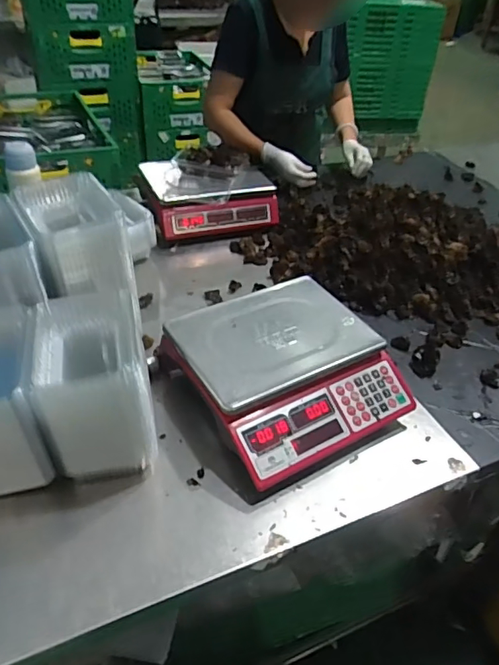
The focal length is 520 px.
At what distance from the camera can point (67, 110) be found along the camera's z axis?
173.5 cm

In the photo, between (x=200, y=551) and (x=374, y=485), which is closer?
(x=200, y=551)

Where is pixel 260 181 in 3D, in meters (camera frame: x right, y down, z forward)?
(0.027, -0.378, 1.298)

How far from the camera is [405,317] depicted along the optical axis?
40.83 inches

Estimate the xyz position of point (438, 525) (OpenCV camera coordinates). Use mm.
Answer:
(381, 389, 1049)

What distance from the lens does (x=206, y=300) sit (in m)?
1.048

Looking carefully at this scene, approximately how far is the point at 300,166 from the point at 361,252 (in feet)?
1.439

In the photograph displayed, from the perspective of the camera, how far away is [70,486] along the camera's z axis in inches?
28.65

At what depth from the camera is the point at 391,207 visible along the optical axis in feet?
3.892

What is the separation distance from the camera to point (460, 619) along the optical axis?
1319mm

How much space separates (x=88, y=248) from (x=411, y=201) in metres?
0.766

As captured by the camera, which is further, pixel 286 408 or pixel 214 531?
pixel 286 408

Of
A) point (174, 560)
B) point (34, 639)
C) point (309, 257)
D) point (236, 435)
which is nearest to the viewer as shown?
point (34, 639)

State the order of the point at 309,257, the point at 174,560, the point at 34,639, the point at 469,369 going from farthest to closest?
the point at 309,257, the point at 469,369, the point at 174,560, the point at 34,639

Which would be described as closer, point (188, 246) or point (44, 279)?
point (44, 279)

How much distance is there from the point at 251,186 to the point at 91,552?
2.851ft

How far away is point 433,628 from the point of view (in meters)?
1.216

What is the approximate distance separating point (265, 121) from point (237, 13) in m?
0.270

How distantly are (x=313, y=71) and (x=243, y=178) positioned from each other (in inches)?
15.63

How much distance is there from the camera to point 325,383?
2.548ft

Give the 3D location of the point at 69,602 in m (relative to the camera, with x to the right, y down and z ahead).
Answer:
(-0.206, 0.310, 0.597)

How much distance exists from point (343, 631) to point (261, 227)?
36.35 inches

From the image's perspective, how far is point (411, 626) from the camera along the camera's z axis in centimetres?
122.8
